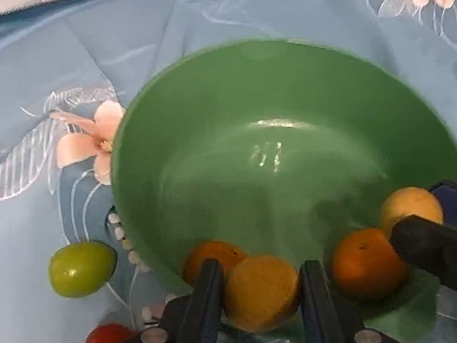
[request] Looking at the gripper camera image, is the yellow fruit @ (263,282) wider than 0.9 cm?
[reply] Yes
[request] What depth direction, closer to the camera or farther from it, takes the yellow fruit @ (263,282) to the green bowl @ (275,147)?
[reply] Farther
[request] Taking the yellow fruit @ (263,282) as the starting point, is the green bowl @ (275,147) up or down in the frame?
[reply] Up
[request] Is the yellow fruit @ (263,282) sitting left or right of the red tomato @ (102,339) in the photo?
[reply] Right
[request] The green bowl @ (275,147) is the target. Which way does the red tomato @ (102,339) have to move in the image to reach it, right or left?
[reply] Right
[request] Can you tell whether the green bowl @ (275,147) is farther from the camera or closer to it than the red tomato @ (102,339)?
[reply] Farther
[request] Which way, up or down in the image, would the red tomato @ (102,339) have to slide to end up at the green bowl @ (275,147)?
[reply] Up
